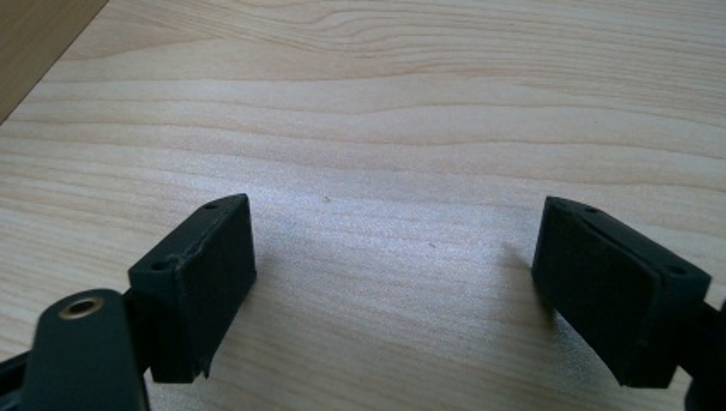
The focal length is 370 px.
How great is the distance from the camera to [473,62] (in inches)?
5.46

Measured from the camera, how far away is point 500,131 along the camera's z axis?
124mm

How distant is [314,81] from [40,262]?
10.0cm

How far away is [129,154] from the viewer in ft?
0.392

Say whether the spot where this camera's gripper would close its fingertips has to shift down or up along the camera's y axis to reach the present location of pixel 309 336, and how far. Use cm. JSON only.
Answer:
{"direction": "down", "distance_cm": 2.5}

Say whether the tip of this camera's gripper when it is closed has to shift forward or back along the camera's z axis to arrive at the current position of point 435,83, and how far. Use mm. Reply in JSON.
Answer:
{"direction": "forward", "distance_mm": 22}

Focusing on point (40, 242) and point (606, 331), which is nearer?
point (606, 331)

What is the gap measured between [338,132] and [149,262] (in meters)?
0.077

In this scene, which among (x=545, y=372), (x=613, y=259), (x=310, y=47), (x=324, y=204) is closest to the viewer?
(x=613, y=259)

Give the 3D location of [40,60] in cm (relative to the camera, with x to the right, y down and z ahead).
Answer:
(-11.7, -5.3, 13.4)

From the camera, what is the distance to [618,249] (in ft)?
0.216

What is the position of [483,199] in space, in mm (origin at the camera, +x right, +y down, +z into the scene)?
(37, -2, 112)

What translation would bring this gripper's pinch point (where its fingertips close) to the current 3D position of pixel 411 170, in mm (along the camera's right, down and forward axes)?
(7, -20, 5)

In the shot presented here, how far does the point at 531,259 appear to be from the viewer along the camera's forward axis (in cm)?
10.4

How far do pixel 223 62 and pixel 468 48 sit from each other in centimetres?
9.3

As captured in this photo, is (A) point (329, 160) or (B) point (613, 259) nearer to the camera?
(B) point (613, 259)

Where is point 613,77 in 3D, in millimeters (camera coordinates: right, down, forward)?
(93, -47, 136)

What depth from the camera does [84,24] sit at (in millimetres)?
148

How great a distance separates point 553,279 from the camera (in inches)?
3.24

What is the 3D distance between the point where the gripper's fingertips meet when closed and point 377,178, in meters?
0.018

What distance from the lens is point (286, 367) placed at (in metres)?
0.091

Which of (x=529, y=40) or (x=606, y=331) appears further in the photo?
(x=529, y=40)

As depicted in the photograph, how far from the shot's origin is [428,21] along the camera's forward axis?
149 millimetres

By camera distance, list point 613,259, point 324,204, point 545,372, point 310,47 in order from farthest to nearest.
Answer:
point 310,47
point 324,204
point 545,372
point 613,259

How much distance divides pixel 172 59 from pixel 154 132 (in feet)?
0.115

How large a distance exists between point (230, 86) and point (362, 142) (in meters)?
0.054

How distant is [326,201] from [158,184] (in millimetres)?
53
